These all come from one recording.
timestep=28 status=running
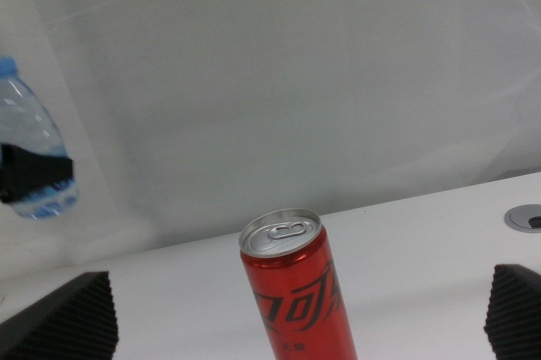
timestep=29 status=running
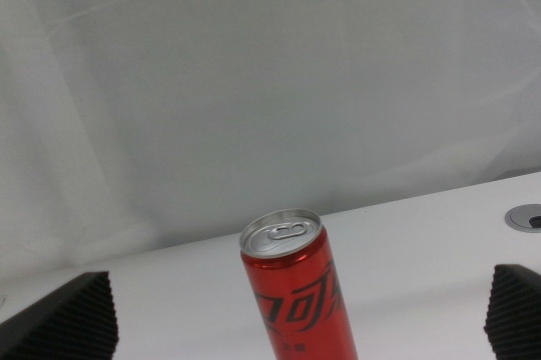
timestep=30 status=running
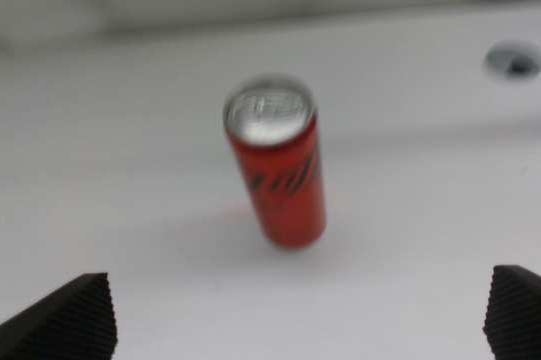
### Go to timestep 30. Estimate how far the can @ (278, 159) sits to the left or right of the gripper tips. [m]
0.011 meters left.

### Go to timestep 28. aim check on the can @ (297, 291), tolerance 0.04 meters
No.

